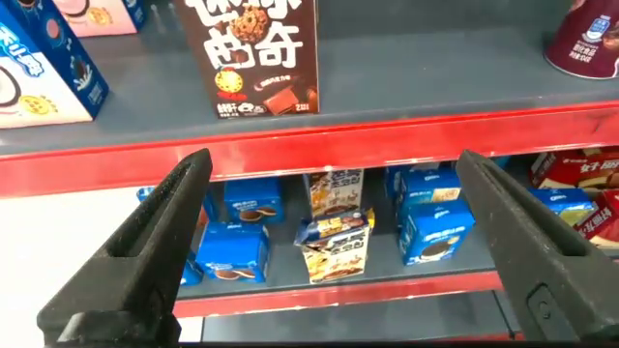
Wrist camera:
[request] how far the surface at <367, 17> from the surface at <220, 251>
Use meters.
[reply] ~0.411m.
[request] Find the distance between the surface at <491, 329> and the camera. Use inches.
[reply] ~32.8in.
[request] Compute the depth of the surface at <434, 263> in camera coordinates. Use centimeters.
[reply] ~58.4cm.
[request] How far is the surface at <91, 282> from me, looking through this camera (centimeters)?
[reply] ~7.1cm.
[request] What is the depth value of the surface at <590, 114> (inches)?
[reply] ~10.5in.
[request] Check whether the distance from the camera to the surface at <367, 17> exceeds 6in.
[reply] Yes.
